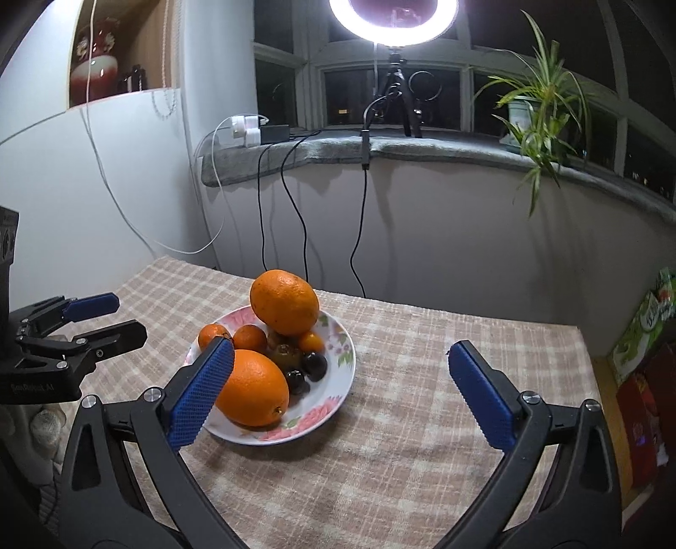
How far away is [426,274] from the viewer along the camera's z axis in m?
0.49

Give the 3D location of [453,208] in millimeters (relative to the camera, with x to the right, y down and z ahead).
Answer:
(193, -99, 408)

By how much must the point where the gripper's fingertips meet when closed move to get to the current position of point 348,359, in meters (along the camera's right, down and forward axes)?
(0.007, 0.048, 0.098)

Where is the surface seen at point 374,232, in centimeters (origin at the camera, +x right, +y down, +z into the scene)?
(6.6, -6.4, 48.6)

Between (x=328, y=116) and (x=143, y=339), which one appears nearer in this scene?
(x=143, y=339)

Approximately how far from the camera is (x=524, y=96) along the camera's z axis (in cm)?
29.0

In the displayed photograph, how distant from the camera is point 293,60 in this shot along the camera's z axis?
33.25 inches

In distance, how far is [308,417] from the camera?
18.4 cm

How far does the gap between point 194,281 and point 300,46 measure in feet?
3.74

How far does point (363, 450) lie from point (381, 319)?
0.17 metres

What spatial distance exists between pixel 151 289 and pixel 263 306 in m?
0.32

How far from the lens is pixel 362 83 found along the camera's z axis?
981 mm

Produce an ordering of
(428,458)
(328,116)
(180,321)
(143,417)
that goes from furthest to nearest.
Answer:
(328,116), (180,321), (428,458), (143,417)

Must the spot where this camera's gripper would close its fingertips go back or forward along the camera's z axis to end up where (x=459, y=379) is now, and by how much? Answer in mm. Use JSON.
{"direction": "back", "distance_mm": 35}

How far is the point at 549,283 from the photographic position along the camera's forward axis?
39.5cm

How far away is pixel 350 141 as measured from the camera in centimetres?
41.0

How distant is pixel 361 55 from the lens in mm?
859

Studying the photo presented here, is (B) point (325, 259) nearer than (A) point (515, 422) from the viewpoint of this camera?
No

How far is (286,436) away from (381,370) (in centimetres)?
12.2

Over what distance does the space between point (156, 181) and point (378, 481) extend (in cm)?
65.2

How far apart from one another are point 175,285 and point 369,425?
0.39 metres

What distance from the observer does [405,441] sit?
0.582 ft

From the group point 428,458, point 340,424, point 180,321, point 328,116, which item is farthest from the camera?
point 328,116

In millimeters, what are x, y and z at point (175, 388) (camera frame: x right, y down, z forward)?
(-54, 41, 66)

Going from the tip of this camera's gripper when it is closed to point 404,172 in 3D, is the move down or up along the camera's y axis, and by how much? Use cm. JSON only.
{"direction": "up", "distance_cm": 19.3}

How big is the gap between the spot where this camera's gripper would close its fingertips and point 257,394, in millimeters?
93
